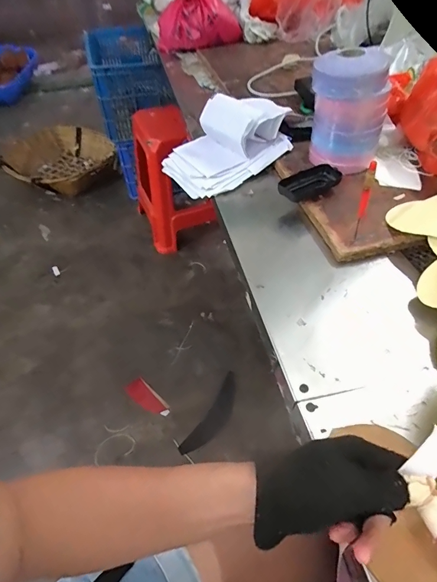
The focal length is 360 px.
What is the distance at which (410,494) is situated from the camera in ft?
0.769

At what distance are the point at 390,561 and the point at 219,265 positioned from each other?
1231mm

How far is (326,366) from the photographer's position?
41.7cm

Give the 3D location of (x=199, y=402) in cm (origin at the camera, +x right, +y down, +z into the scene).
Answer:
(-6.1, 35.3, 112.4)

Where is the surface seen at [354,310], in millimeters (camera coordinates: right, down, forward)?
(177, 25, 467)

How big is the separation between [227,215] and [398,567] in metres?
0.519

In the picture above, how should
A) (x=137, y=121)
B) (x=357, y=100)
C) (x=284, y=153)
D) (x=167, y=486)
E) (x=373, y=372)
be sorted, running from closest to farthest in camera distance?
(x=167, y=486), (x=373, y=372), (x=357, y=100), (x=284, y=153), (x=137, y=121)

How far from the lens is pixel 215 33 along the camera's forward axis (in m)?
1.088

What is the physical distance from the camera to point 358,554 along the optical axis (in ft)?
0.786

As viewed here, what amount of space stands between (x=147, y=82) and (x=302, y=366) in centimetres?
149.2

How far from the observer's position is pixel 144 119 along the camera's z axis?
4.702 ft

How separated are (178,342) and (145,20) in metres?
1.372

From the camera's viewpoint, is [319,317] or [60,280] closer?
[319,317]

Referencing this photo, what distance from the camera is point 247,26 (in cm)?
116.5

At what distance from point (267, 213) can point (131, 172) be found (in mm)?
1324

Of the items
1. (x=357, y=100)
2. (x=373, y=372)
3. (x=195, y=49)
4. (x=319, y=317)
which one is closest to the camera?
(x=373, y=372)

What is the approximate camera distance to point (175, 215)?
5.029 feet

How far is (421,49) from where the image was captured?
0.778 meters

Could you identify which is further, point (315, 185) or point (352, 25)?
point (352, 25)

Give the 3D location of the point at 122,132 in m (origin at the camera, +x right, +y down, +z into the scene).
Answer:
(-0.441, -0.729, 1.639)

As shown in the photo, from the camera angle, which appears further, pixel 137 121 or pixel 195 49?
pixel 137 121

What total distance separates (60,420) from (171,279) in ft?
2.076

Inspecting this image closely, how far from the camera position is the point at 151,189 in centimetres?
151.2
